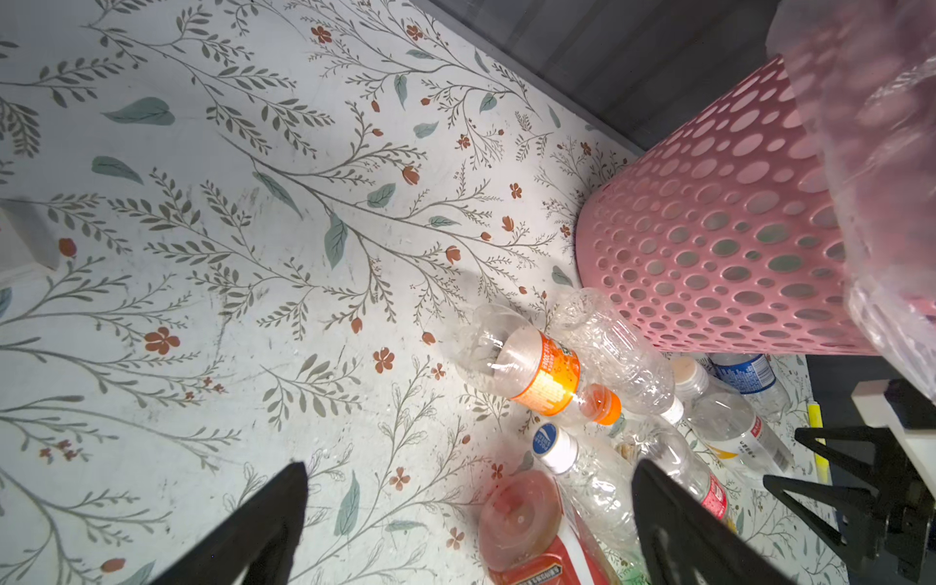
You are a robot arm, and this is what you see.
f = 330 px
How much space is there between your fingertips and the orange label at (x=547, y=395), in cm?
16.7cm
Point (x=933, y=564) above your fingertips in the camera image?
no
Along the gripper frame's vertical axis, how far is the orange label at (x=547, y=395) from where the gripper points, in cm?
down by 8.8cm
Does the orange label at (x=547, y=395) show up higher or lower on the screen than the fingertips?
higher
